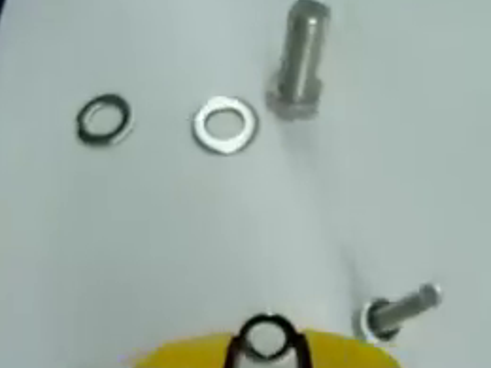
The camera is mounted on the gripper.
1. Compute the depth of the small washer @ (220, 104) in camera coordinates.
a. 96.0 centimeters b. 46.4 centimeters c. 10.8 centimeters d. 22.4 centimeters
d
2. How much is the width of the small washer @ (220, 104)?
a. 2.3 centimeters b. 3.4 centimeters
b
